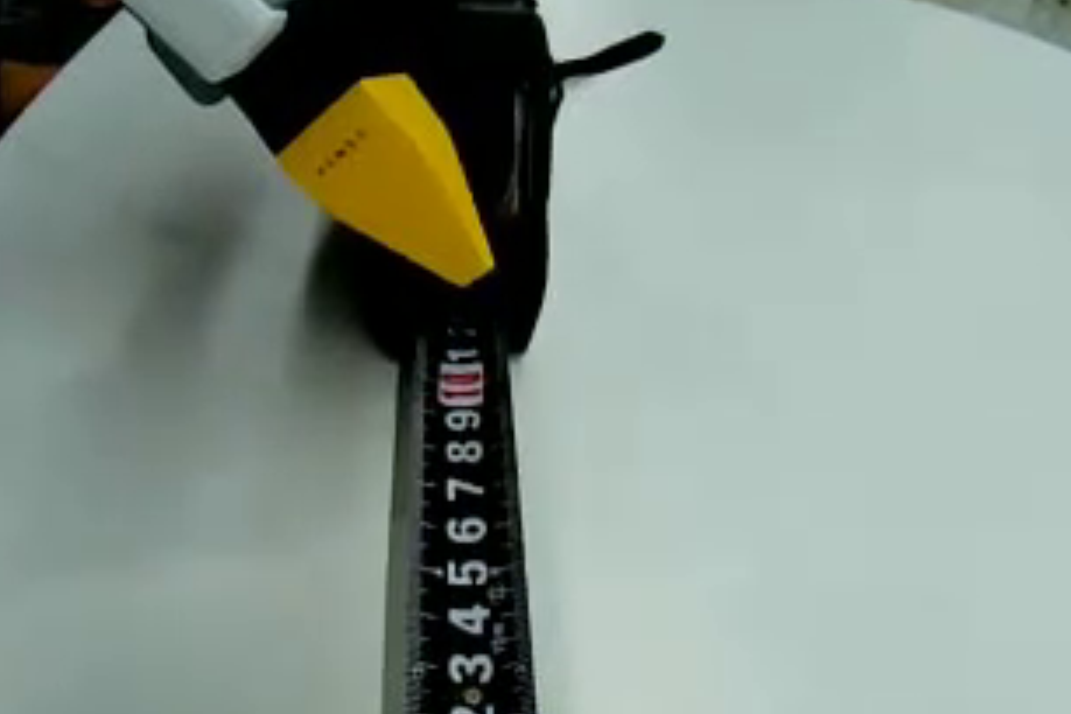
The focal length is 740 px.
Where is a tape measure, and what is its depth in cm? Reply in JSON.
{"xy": [467, 659], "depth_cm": 12.3}
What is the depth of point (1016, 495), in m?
0.18
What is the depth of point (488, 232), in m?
0.17
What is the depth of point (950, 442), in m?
0.19
